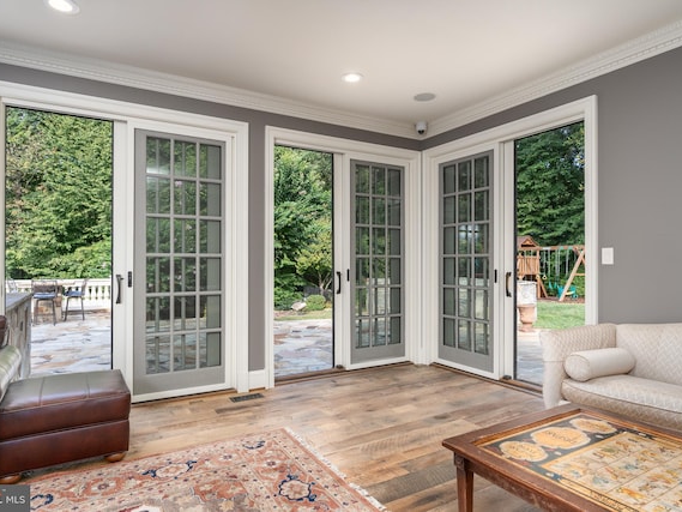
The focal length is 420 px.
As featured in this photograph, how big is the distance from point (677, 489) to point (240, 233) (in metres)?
3.15

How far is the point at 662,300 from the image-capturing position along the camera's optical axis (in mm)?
2810

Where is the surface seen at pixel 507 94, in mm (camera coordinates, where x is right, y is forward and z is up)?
(1470, 3776, 1430)

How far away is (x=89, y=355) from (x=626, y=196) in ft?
19.6

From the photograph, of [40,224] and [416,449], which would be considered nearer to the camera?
[416,449]

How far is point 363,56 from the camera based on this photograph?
3083 mm

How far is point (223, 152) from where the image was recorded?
12.0 feet

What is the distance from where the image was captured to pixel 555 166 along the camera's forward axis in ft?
25.4

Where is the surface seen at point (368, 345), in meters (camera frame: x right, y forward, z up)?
(0.29, 4.50, -0.95)

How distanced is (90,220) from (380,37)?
8.32 meters

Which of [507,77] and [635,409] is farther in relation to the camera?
[507,77]

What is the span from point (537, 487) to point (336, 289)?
121 inches

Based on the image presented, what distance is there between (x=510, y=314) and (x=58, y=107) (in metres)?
4.06

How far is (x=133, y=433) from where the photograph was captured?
2.69 metres

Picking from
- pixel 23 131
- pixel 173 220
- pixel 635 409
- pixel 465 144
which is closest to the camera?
pixel 635 409

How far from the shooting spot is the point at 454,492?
6.72ft

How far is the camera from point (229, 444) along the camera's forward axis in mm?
2529

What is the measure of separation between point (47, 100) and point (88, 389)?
2083 mm

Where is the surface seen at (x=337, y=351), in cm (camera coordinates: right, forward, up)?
(-4, 434, -98)

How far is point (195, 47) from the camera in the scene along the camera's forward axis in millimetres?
2908

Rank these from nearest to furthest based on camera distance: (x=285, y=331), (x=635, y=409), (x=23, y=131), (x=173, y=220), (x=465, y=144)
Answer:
(x=635, y=409), (x=173, y=220), (x=465, y=144), (x=285, y=331), (x=23, y=131)

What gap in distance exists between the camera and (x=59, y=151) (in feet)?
27.7
